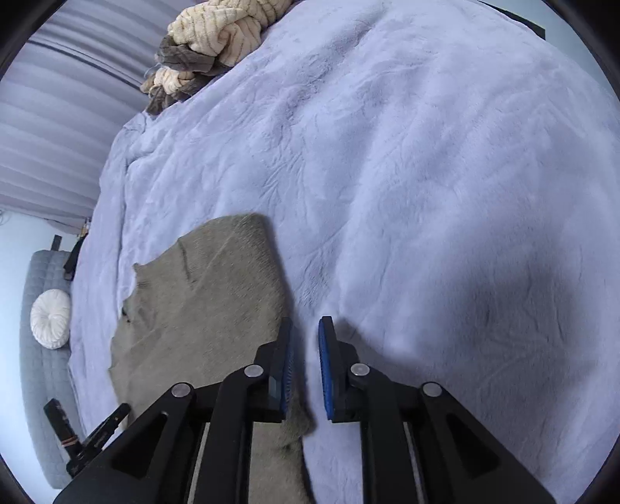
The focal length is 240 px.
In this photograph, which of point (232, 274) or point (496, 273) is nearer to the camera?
point (496, 273)

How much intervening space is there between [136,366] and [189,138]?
13.09 inches

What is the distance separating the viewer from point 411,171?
110 mm

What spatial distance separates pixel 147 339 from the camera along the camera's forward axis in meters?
0.26

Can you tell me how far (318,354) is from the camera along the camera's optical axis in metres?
0.13

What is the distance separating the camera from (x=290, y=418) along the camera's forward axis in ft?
0.43

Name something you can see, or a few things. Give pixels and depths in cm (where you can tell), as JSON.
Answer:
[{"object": "blanket", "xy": [426, 194], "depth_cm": 10.4}, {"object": "round white cushion", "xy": [50, 320]}, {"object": "grey quilted seat", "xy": [39, 388]}]

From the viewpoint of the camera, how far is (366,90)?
0.13m

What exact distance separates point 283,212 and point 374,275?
0.258ft

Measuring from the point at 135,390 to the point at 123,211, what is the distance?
0.43 m

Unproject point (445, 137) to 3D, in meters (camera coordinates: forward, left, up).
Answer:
(0.096, -0.074, 0.067)

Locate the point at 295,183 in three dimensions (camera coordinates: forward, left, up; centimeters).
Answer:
(16.1, 0.6, 5.7)

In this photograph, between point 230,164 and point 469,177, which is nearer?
point 469,177

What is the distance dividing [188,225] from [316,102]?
17.5cm

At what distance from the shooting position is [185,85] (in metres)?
0.34

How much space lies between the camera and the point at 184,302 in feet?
0.70

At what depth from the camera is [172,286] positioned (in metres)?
0.23

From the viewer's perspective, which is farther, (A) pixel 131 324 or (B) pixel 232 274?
(A) pixel 131 324
